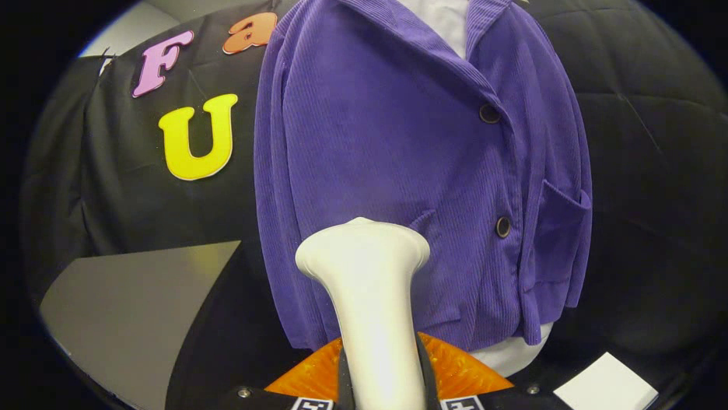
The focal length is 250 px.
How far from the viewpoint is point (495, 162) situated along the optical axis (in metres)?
0.204

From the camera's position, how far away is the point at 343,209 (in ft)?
0.714

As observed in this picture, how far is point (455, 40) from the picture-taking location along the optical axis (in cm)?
19.9

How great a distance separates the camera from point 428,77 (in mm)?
193

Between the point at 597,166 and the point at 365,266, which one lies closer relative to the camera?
the point at 365,266

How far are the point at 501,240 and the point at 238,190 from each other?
0.744 metres

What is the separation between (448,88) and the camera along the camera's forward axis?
0.193 meters

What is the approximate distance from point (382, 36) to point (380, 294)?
0.782 feet

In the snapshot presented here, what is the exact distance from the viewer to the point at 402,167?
0.214 metres

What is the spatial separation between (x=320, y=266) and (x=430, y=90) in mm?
185

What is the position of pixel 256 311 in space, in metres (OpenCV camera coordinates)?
(-0.147, 0.157, 0.290)

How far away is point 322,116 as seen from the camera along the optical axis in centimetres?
20.3

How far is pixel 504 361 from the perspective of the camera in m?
0.253

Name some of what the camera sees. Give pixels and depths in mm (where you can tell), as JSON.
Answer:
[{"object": "white square sheet", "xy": [605, 393]}, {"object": "grey panel", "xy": [131, 311]}, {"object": "purple jacket", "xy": [410, 171], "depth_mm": 215}, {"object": "white garment", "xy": [438, 12]}, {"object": "garment steamer", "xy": [379, 327], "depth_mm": 111}]

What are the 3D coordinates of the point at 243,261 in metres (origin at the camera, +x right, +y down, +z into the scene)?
(-0.160, 0.081, 0.302)

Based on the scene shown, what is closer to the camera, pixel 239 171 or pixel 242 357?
pixel 242 357

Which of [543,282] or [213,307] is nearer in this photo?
[213,307]

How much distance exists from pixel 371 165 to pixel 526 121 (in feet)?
0.538
